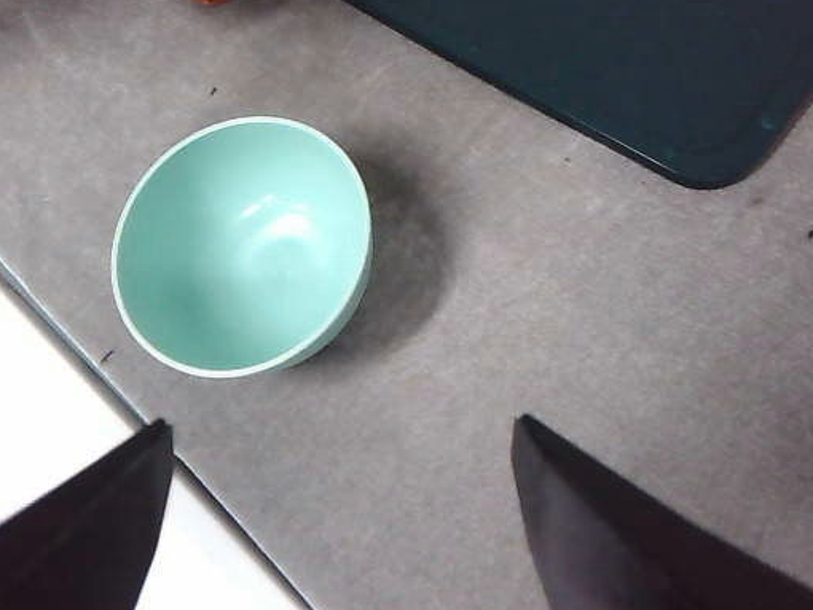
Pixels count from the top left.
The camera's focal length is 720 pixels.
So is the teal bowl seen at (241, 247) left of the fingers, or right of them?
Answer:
Left, that's it.
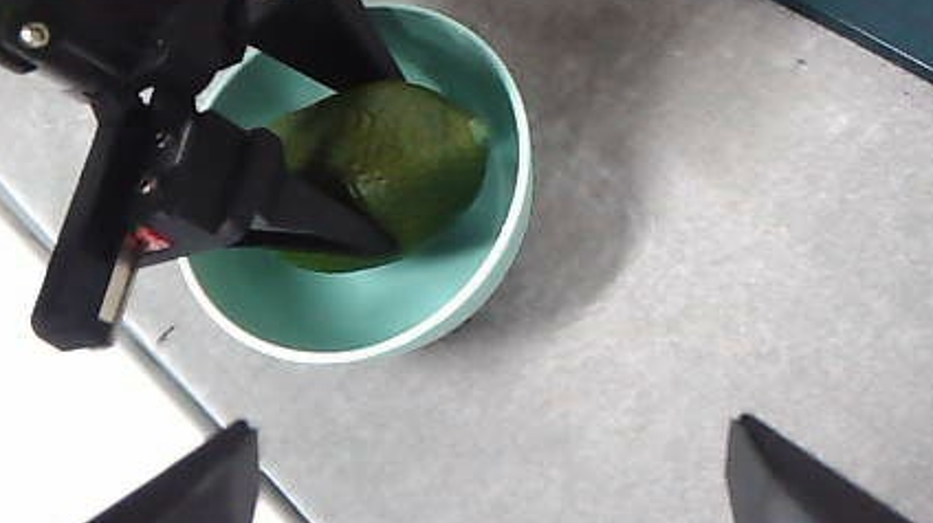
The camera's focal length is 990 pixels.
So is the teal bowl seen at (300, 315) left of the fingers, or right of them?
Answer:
Left, that's it.
